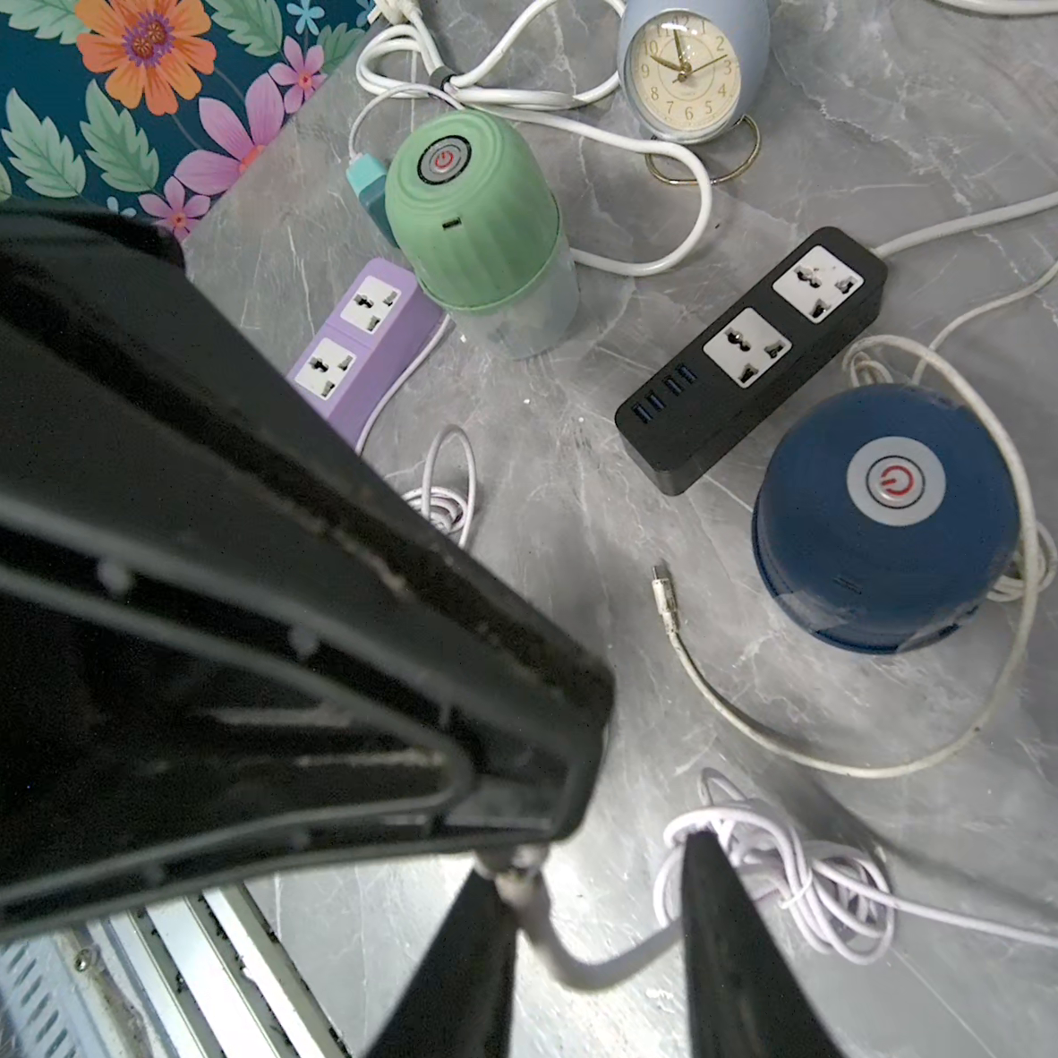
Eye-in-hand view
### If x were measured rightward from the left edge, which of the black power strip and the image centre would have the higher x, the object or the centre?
the object

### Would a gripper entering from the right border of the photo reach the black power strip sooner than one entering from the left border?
yes

